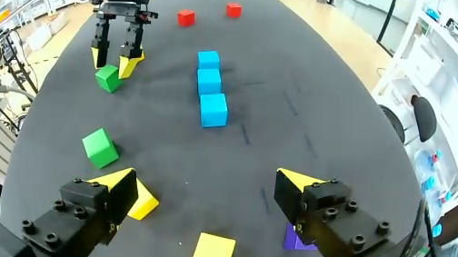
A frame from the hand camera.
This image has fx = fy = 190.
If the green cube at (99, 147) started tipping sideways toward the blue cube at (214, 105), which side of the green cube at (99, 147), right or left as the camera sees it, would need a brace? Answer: right
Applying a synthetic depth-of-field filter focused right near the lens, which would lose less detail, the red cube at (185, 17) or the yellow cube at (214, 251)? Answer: the yellow cube
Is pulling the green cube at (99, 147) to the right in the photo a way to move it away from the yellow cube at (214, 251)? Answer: no
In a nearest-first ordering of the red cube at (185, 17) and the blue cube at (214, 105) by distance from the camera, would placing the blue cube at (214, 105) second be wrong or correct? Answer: wrong
